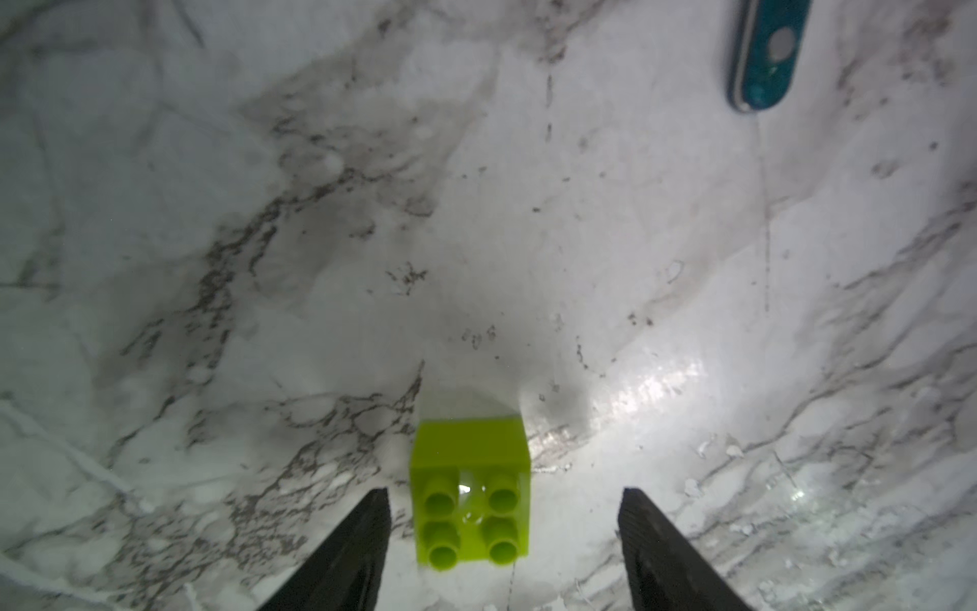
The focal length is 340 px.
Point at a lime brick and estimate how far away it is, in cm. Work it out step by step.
Location: (470, 508)
Opposite edges: (412, 496), (529, 491)
Span in the image = sqrt((529 - 412)^2 + (496 - 491)^2) = 117 px
Real span ≈ 2.9 cm
Depth = focal length * real span / span in the image = 340 * 2.9 / 117 = 8.4 cm
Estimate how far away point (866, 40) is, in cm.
8.0
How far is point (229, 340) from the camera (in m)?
0.086
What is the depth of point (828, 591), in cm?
13.9
